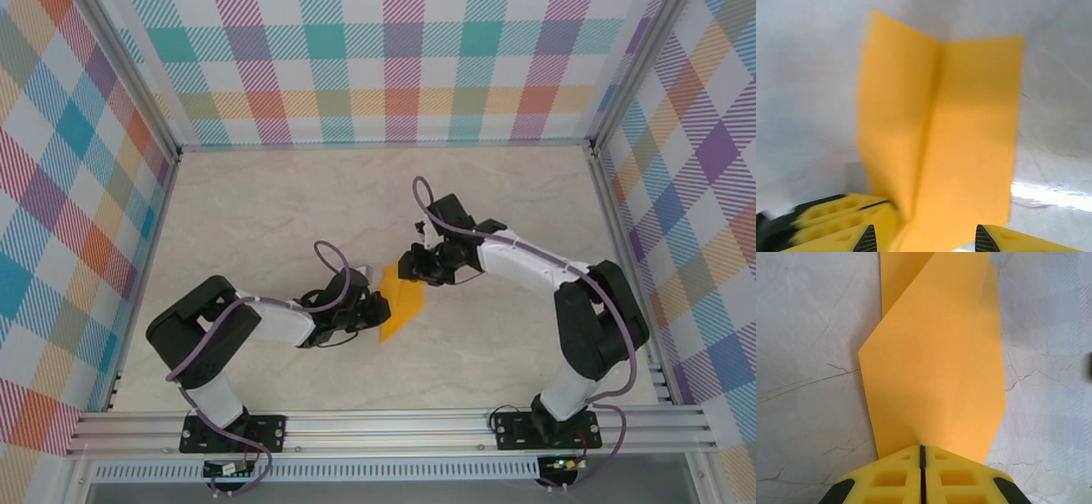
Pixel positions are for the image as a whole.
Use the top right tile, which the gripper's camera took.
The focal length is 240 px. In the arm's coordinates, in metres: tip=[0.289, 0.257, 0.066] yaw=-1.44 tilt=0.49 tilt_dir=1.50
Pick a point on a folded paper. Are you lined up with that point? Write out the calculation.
Folded paper: at (943, 139)
Where the gripper would land: (970, 174)
Offset right in the picture ≈ -0.017 m
Offset up in the picture ≈ 0.019 m
Picture right, in the arm's axes = (cos(yaw), sin(yaw)) = (cos(-1.44), sin(-1.44)) = (0.130, -0.991)
Picture up, in the arm's axes = (-sin(yaw), cos(yaw)) = (0.991, 0.130)
Move = offset right · picture right + offset up · picture up = -0.017 · (0.130, -0.991) + 0.019 · (0.991, 0.130) = (0.017, 0.019) m
New position = tip + move = (0.289, 0.257) + (0.017, 0.019) = (0.306, 0.276) m
Length of the move = √(0.017² + 0.019²) = 0.025 m
Lined up (within 0.02 m)? 0.025 ≥ 0.02, so no
